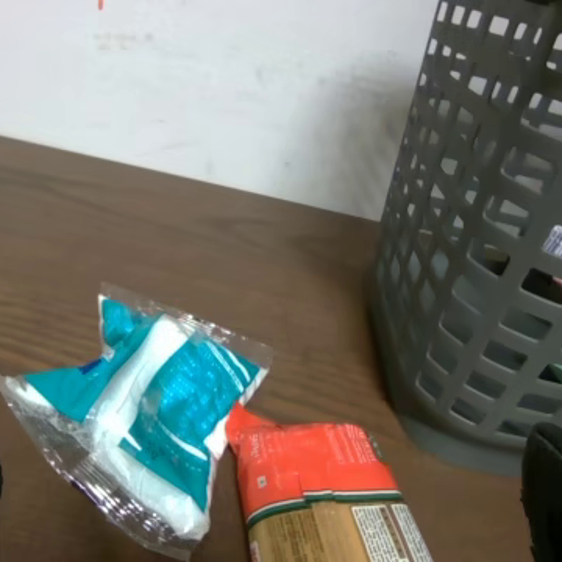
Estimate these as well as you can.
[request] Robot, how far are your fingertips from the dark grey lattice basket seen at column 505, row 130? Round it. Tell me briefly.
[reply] Around 8 in to the dark grey lattice basket seen at column 505, row 130.
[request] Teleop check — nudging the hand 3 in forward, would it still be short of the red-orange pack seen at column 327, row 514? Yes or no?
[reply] yes
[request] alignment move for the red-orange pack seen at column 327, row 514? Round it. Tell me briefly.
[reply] Roughly 2 in to the right and 5 in down.
